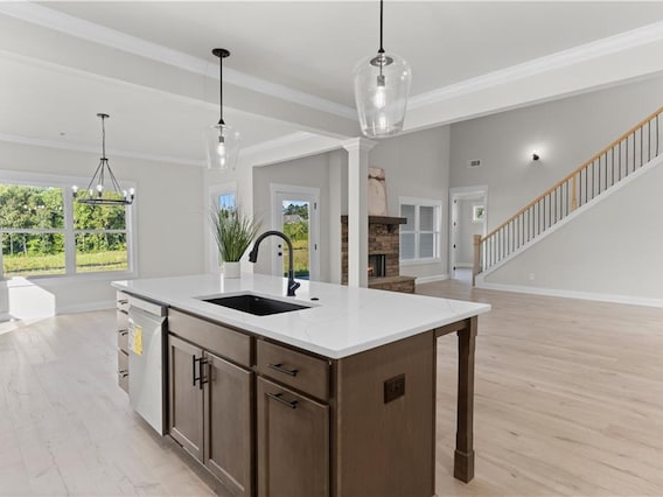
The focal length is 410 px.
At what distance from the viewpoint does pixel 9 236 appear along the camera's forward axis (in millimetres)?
5903

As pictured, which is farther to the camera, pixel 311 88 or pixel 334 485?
pixel 311 88

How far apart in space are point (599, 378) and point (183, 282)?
11.2 feet

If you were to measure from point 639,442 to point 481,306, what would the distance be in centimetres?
142

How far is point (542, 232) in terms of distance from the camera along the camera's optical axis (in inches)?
317

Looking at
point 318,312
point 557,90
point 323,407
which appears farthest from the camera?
point 557,90

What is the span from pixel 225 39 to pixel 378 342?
2.84 metres

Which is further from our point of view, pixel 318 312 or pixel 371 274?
pixel 371 274

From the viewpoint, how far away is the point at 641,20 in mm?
2919

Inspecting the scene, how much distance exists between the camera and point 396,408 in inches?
61.1

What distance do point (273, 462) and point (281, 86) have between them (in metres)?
3.66

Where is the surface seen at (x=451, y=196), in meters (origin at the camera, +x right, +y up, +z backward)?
(3.05, 1.32, -10.25)

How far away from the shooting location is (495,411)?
276cm

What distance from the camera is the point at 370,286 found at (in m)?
7.17

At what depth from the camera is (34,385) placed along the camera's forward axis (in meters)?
3.35

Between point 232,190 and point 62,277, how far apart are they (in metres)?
2.98

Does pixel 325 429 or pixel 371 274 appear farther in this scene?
pixel 371 274

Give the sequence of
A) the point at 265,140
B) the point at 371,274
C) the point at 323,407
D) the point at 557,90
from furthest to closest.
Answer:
1. the point at 371,274
2. the point at 265,140
3. the point at 557,90
4. the point at 323,407

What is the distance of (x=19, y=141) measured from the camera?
19.2ft

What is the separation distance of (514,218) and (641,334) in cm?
434

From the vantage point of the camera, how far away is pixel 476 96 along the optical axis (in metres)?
4.11

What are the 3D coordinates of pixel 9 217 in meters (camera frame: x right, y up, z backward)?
(-4.60, 0.44, -5.88)

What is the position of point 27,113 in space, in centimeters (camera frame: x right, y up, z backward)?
(-353, 157, -477)
